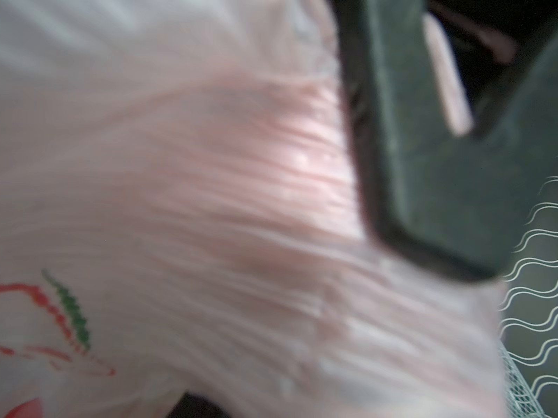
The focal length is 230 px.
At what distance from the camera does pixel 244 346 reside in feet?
0.174

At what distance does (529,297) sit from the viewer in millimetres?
430

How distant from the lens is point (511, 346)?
419mm

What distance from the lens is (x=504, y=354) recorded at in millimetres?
420

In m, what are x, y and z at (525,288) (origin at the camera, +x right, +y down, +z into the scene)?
(0.456, 0.137, 0.438)

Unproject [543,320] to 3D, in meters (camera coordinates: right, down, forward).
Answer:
(0.459, 0.181, 0.412)

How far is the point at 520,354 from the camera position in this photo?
0.410 metres

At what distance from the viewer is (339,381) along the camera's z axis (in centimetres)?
4.0

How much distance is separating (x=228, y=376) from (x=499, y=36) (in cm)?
9.8

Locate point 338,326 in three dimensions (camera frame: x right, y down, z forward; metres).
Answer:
(0.009, 0.016, 0.034)

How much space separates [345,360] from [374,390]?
11 mm

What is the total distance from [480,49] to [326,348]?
0.250 ft

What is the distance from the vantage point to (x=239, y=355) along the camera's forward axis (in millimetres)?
54

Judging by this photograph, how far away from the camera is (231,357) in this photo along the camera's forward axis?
0.055 metres

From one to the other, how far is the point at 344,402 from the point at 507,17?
0.084 meters

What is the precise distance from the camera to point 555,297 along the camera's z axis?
415mm
